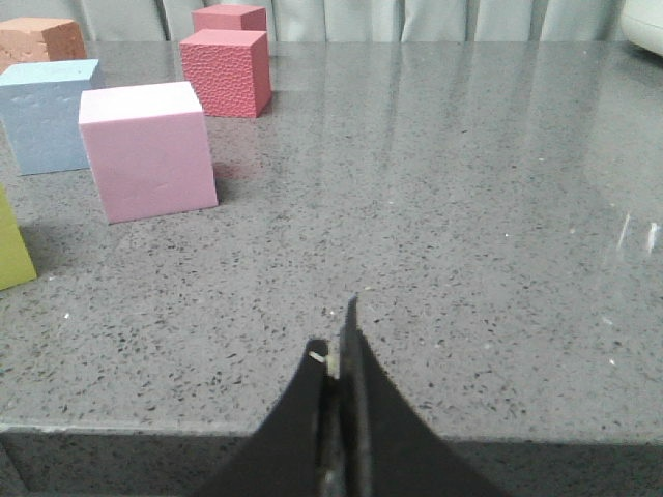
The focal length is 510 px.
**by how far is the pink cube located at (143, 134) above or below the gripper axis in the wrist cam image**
1.0 inches up.

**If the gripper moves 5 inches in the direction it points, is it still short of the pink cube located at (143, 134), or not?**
Yes.

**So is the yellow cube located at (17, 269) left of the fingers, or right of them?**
Left.

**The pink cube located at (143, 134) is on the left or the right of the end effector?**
Left.

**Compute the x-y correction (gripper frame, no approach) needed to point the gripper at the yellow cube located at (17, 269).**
5.9 inches left, then 1.1 inches down.

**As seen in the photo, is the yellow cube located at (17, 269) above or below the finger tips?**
Above.

